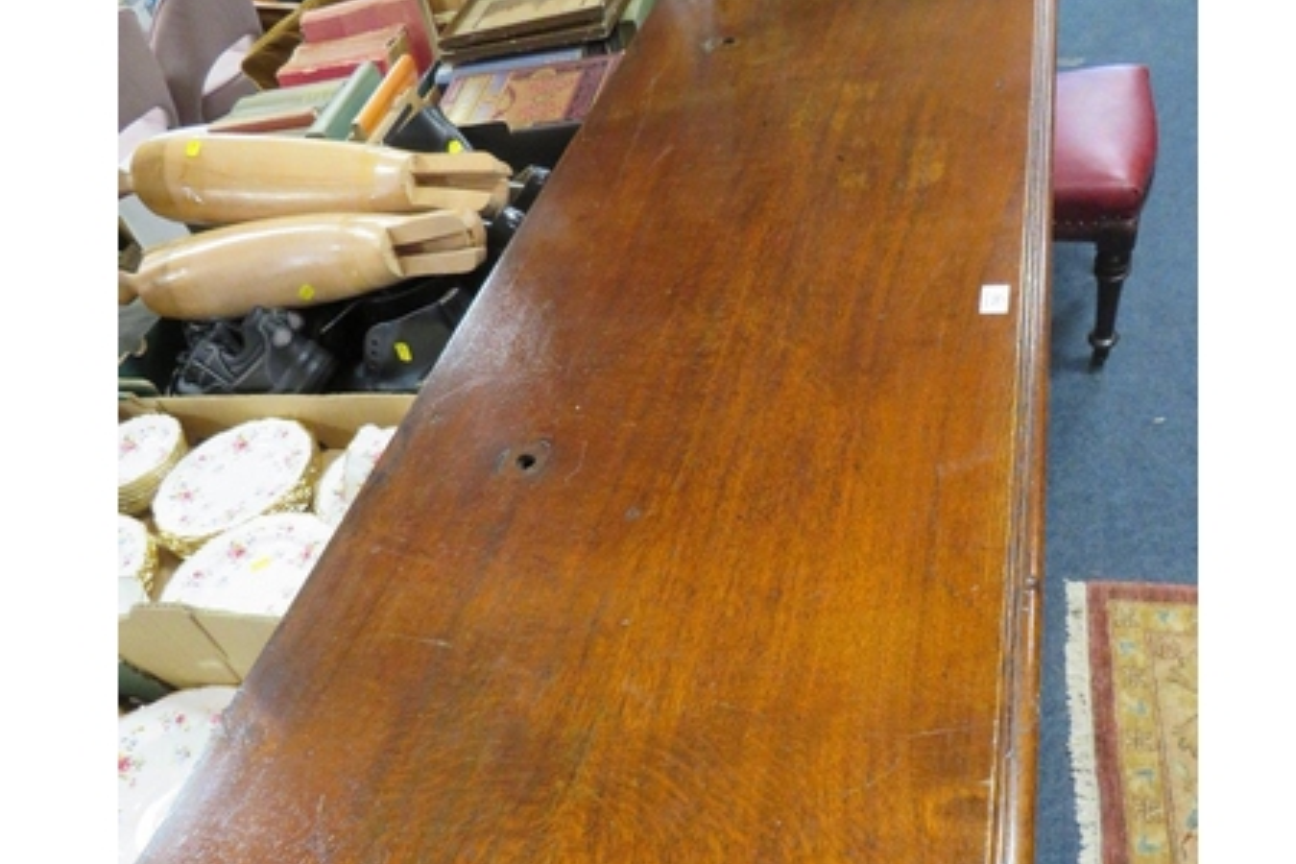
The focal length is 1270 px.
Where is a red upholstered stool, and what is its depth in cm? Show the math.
Position in the image: (1104, 177)
Edge pixels: (1098, 364), (1104, 67)
Span in the image = √((1104 − 1098)² + (364 − 67)²) = 297 px
True span ≈ 44.6 cm
Depth = focal length × true span ÷ span in the image = 1270 × 44.6 ÷ 297 = 190.7 cm
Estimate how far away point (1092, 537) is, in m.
1.937
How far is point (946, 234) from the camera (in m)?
1.225
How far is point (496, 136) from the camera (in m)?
1.980
